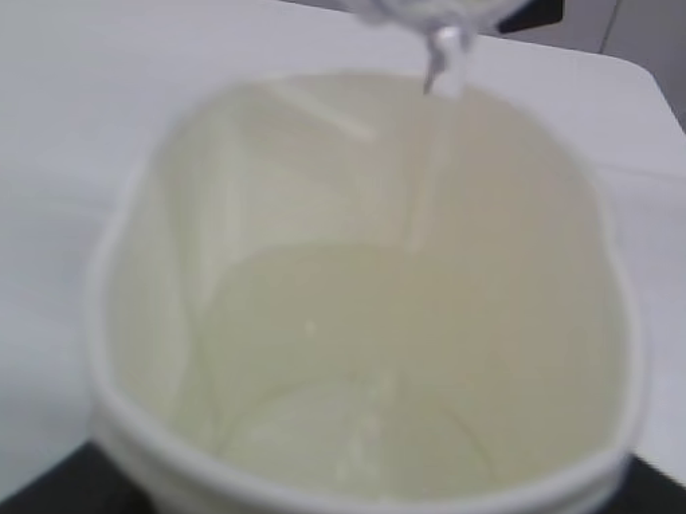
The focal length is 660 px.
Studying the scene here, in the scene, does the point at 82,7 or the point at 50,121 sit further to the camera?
the point at 82,7

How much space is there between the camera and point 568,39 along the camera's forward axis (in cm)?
124.1

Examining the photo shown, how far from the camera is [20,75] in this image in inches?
13.76

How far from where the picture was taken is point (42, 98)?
0.33m

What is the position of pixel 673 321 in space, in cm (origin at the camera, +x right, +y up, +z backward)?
(12.3, -2.4, -25.0)

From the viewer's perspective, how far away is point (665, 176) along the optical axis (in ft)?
1.11

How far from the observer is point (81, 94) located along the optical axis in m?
0.34

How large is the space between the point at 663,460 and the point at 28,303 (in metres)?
0.20

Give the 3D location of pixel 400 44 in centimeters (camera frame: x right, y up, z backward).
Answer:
(3.9, 14.5, -44.8)

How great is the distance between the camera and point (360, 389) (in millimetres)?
181

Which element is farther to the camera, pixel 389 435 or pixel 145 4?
pixel 145 4

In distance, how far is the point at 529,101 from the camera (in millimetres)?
393

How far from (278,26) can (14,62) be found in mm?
171

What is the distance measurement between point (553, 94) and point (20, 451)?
35.0 cm

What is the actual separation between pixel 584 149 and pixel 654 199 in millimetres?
48

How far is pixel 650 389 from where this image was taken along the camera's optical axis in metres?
0.22

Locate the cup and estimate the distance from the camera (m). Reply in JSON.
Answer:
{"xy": [364, 467], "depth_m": 0.165}

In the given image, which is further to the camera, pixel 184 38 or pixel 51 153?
pixel 184 38
